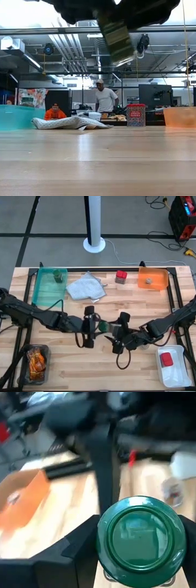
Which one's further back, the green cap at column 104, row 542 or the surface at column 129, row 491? The surface at column 129, row 491.
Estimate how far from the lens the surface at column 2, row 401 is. 3271 mm.
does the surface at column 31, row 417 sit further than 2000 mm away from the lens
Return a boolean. False
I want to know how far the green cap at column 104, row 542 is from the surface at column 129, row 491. 375 mm.
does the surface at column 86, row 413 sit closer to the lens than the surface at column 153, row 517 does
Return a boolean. False
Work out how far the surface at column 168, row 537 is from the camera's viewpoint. 82 mm.
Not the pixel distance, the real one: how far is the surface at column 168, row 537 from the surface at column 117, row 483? 75 mm.
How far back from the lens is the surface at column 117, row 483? 149 mm.
